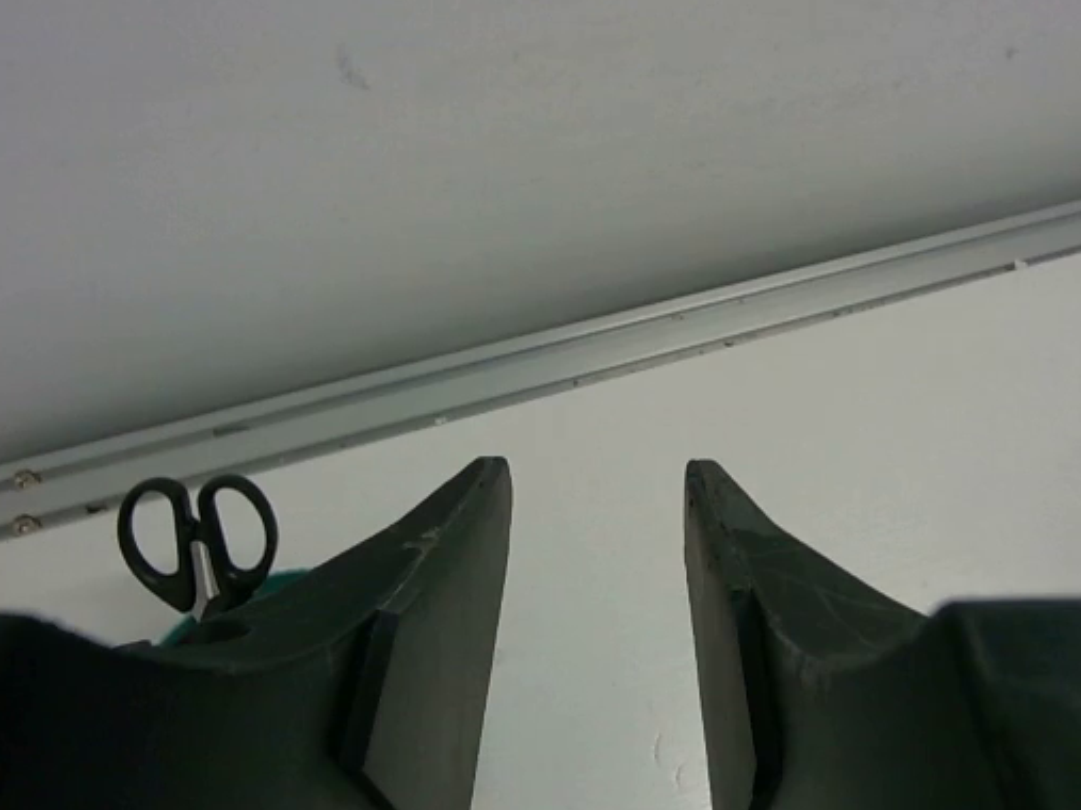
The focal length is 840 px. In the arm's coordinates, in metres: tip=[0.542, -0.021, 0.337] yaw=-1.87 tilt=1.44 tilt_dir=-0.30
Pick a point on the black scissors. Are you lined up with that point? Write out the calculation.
Black scissors: pixel (201, 542)
Going straight down, the gripper lands at: (579, 747)
Error right in the image ≈ -0.162 m
Error up in the image ≈ 0.060 m
Image right, in the arm's axes = (cos(yaw), sin(yaw)) = (cos(-1.87), sin(-1.87)) = (-0.295, -0.956)
Image up, in the arm's axes = (-sin(yaw), cos(yaw)) = (0.956, -0.295)
Move = error right × image right + error up × image up = -0.162 × (-0.295, -0.956) + 0.060 × (0.956, -0.295) = (0.105, 0.137) m
Target = tip + move = (0.542, -0.021) + (0.105, 0.137) = (0.647, 0.116) m
Length of the move = √(0.105² + 0.137²) = 0.173 m
Lined up (within 0.02 m)? 0.173 ≥ 0.02, so no
